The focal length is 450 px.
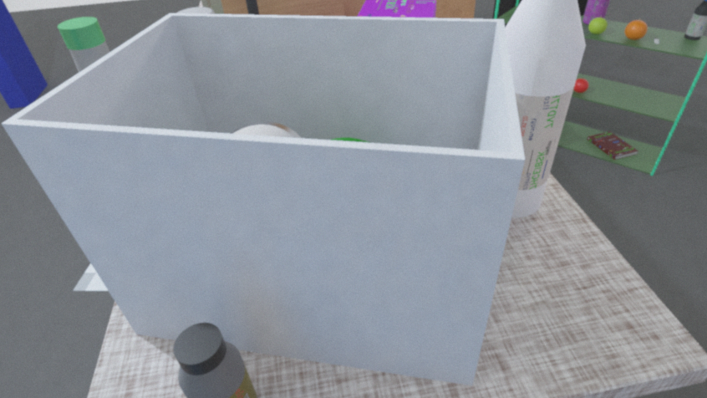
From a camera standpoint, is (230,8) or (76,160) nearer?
(76,160)

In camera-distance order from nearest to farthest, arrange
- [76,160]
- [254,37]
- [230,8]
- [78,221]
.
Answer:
1. [76,160]
2. [78,221]
3. [254,37]
4. [230,8]

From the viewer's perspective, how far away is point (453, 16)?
0.562 meters

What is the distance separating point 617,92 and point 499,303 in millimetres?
2005

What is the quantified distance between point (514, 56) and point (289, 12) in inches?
9.66

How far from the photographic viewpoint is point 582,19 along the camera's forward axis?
200.4 centimetres

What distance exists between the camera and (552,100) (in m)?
0.411

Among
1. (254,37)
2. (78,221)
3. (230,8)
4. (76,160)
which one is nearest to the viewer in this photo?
(76,160)

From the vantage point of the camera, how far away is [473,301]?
11.47 inches

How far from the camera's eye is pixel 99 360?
395 millimetres

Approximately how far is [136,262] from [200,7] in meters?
0.564

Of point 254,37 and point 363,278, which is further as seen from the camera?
point 254,37

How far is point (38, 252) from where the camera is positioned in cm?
181.6

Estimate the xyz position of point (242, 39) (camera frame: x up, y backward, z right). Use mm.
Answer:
(147, -417, -102)

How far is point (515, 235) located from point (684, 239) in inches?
63.38

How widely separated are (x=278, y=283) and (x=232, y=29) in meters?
0.241

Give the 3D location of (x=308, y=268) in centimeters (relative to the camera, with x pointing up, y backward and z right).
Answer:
(-4.7, -30.3, -3.0)

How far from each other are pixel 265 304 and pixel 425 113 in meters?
0.228

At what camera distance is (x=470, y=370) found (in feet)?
1.129

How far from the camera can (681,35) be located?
181.1cm

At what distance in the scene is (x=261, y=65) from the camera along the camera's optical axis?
431 millimetres

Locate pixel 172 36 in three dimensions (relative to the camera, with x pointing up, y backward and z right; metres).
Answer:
(0.150, -0.419, -0.167)
